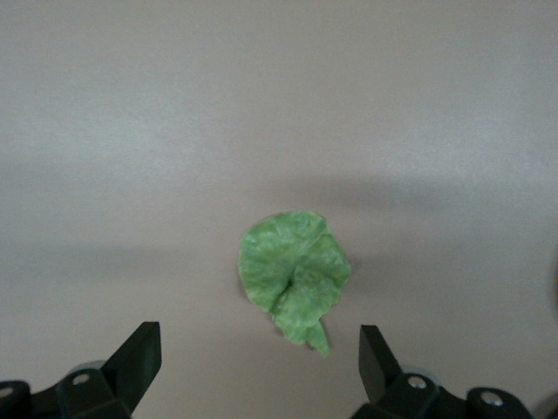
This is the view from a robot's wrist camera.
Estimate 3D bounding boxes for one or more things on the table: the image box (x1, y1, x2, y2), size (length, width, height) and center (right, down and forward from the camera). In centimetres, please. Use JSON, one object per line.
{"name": "green lettuce leaf", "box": [238, 211, 350, 357], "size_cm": [14.5, 10.1, 1.9], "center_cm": [2.5, 7.2, 33.5]}

